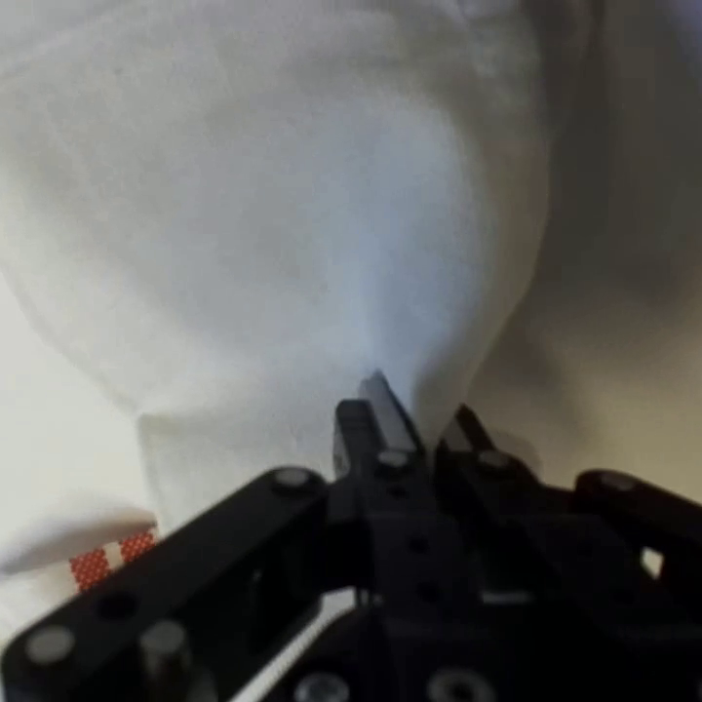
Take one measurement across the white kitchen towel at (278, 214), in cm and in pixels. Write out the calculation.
Actual size ≈ 14.1 cm
Edges: (23, 301), (553, 121)
Size in pixels = √((553 − 23)² + (301 − 121)²) = 560 px
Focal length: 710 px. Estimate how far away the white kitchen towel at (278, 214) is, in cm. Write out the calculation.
Distance from the camera = focal length × actual size / size in pixels = 710 × 14.1 / 560 = 17.9 cm
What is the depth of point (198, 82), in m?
0.171
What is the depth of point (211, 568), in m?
0.100
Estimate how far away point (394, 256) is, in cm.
16.7
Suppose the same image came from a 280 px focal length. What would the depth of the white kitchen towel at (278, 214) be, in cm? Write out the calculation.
Distance from the camera = focal length × actual size / size in pixels = 280 × 14.1 / 560 = 7.0 cm
